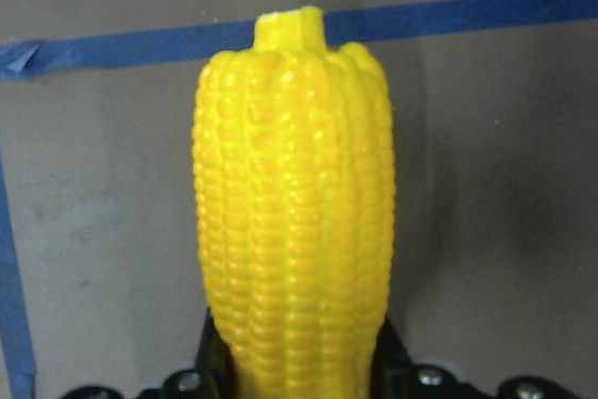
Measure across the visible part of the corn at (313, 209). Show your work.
Real size ≈ 4.9 cm
Opposite edges: (197, 214), (393, 206)
Size in pixels = √((393 - 197)² + (214 - 206)²) = 196 px
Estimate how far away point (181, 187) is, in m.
0.158
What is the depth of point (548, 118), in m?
0.156
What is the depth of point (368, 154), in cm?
11.6
